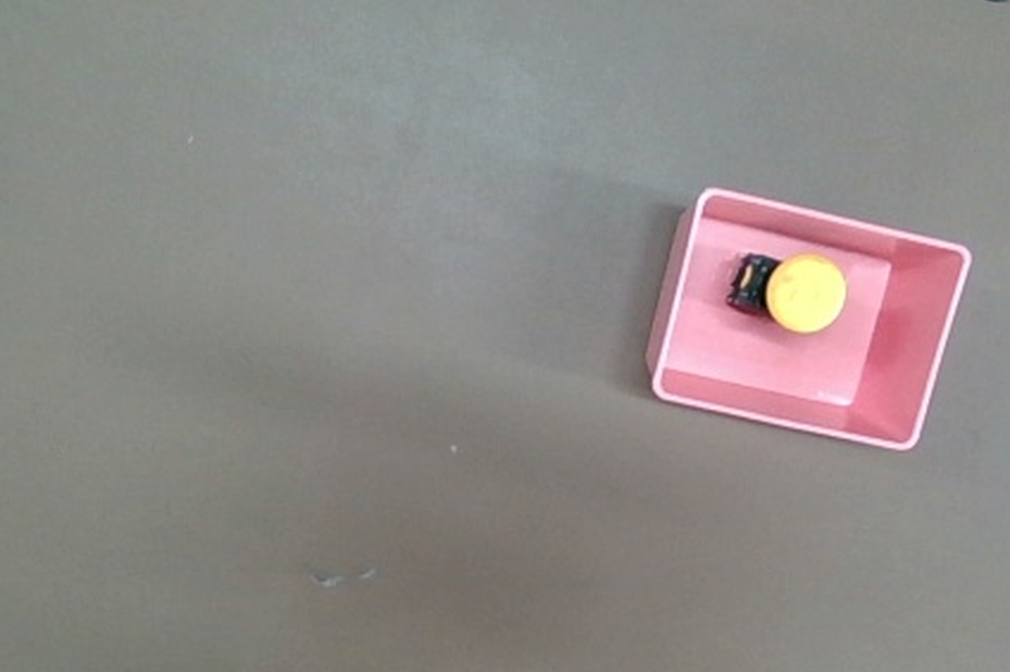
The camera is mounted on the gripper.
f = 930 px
Is the yellow button @ x=808, y=291's width under 7 cm?
Answer:
Yes.
The yellow button @ x=808, y=291 and the pink box @ x=856, y=377: which of them is farther from the lens?
Answer:
The pink box.
